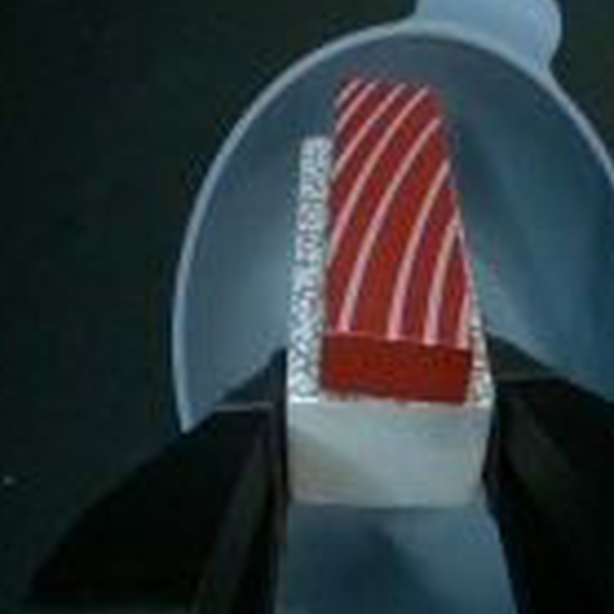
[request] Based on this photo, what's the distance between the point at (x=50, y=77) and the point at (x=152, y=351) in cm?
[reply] 8.5 centimeters.
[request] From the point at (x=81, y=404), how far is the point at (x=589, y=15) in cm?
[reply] 19.6 centimeters.
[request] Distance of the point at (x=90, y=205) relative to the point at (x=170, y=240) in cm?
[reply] 3.0 centimeters.
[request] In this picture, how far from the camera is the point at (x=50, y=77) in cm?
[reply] 24.9 centimeters.
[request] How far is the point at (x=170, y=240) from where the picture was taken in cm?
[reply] 23.4 centimeters.
